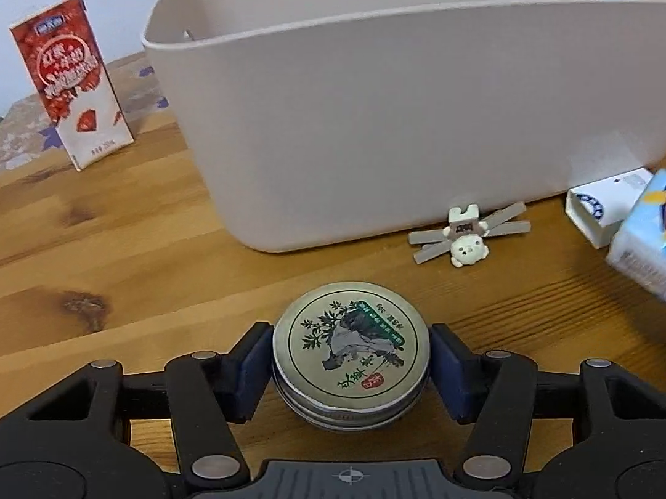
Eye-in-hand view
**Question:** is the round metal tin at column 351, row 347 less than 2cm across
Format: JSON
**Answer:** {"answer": false}

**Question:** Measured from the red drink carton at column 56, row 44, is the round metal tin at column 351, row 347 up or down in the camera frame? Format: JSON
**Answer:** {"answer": "down"}

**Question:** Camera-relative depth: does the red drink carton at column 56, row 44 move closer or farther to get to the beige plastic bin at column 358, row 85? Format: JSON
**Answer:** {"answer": "closer"}

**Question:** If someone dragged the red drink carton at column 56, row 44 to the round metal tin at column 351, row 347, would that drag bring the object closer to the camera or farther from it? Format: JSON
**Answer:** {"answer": "closer"}

